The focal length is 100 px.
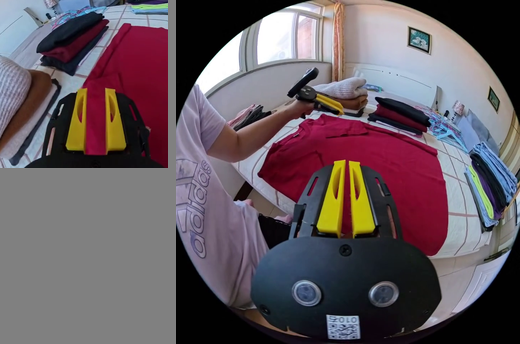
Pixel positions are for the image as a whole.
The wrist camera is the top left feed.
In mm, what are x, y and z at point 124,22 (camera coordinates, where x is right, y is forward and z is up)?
(244, 508, 390)

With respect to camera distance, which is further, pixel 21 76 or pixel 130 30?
pixel 130 30

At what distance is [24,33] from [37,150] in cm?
202.4

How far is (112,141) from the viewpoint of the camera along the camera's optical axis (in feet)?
0.199

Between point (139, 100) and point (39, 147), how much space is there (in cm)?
32.9

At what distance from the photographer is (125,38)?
1.270 feet

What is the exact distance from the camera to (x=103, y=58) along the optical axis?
1.160 feet

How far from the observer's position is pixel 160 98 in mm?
196

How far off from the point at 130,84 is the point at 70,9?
7.318 ft

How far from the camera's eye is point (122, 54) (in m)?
0.335

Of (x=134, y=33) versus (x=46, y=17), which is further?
(x=46, y=17)

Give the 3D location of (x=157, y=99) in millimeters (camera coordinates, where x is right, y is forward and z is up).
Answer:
(186, 198, -37)

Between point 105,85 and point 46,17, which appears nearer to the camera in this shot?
point 105,85

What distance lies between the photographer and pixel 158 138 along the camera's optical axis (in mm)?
148

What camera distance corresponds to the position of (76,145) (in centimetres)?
6.1

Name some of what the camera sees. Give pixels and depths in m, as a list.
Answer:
- red short sleeve shirt (162, 70): 0.234 m

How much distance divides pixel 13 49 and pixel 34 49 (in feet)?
3.592

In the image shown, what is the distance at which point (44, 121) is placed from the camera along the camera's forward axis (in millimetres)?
302
